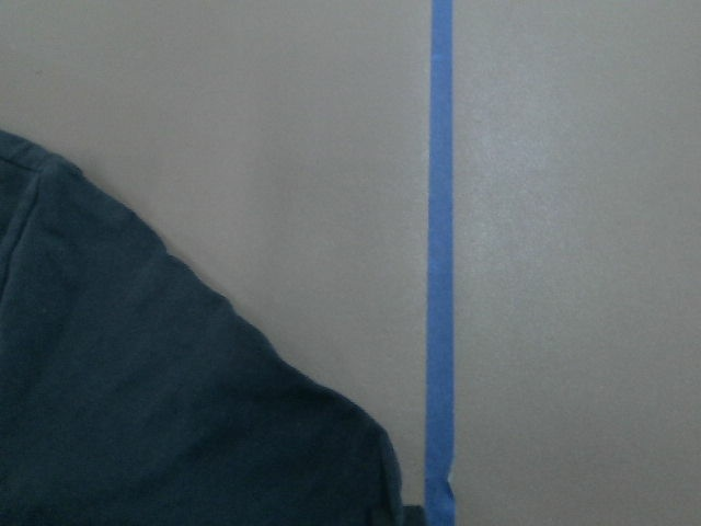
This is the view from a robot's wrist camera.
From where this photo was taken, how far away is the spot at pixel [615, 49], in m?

0.250

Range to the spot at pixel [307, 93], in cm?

27.1

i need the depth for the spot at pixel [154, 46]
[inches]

12.0

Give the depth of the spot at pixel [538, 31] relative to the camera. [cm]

26.3

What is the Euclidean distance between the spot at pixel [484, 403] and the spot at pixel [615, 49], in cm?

18.7

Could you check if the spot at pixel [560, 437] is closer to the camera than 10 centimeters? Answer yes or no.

no

